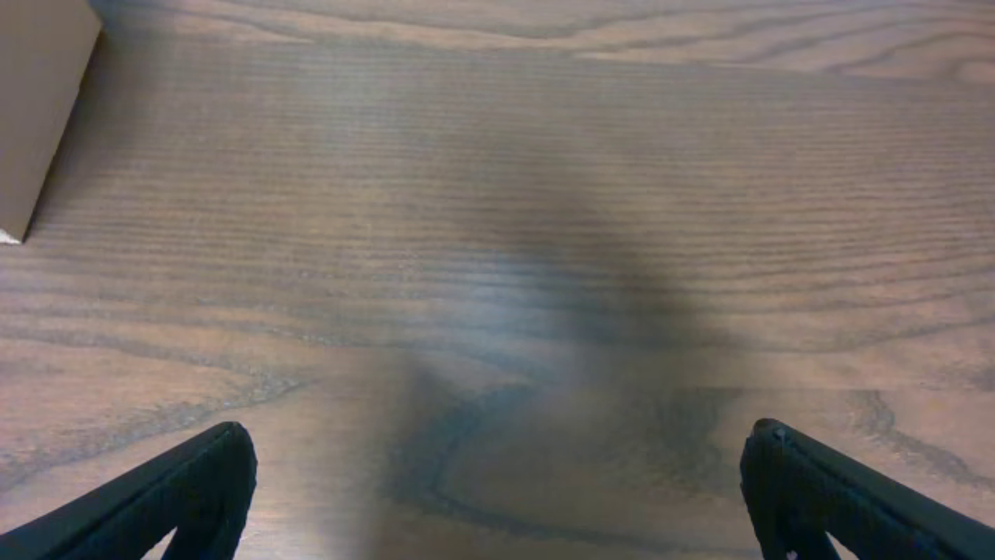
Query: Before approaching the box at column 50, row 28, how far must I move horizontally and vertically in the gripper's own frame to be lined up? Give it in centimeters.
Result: Left by 19.7cm / up by 7.9cm
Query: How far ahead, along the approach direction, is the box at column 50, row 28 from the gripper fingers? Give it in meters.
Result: 0.174m
